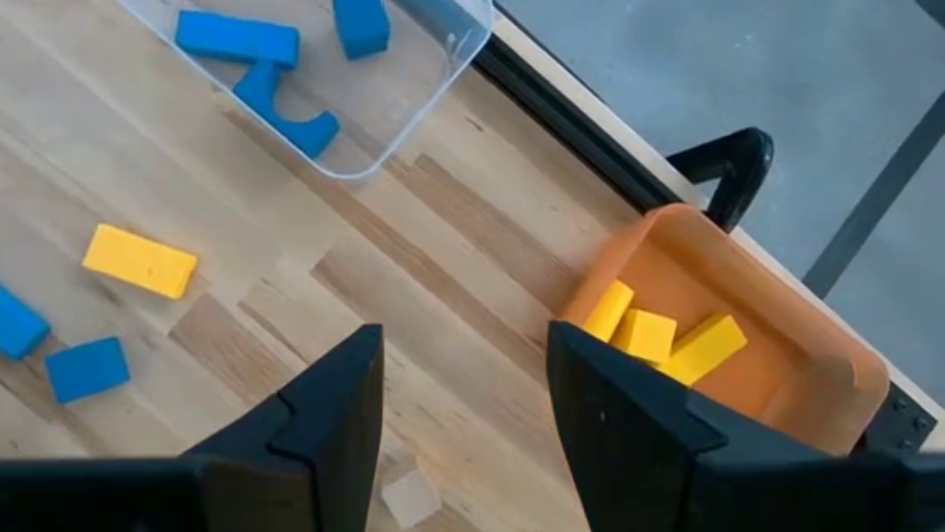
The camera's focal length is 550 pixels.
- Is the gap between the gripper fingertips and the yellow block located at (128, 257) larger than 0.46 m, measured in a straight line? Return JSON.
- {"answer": false}
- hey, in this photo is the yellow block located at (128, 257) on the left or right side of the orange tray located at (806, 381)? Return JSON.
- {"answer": "left"}
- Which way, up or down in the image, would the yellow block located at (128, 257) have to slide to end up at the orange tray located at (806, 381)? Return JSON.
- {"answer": "down"}
